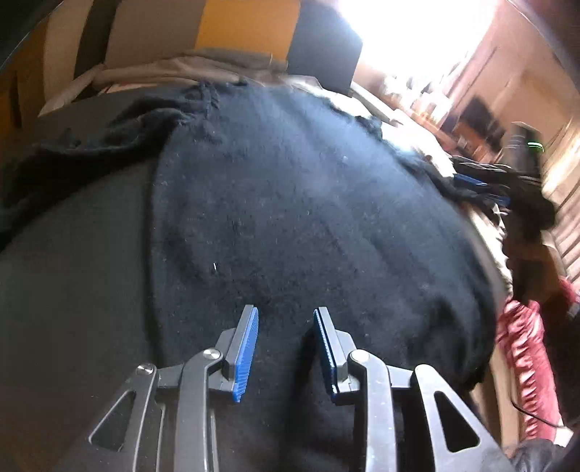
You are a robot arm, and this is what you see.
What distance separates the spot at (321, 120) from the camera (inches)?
The camera is 12.3 inches from the spot at (321, 120).
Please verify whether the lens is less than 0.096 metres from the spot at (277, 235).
no
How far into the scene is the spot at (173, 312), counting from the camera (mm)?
The spot at (173, 312) sits about 106 millimetres away.
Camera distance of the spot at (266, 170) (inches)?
Somewhere near 7.5 inches.
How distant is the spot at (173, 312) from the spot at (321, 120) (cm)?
Just about 33.9 centimetres.
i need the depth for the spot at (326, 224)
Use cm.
Its depth is about 17.5 centimetres.
